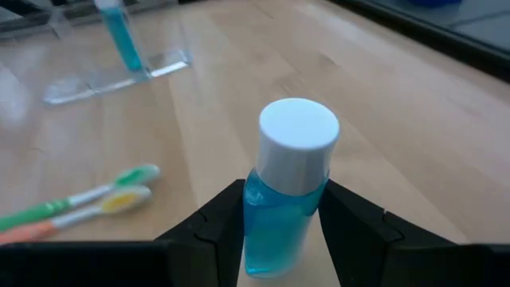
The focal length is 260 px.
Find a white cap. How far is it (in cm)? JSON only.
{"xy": [298, 123], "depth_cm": 7.2}
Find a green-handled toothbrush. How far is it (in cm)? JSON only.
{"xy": [140, 174], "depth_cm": 19.1}
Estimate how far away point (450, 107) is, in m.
0.23
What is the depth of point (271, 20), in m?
0.45
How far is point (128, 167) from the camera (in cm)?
22.1
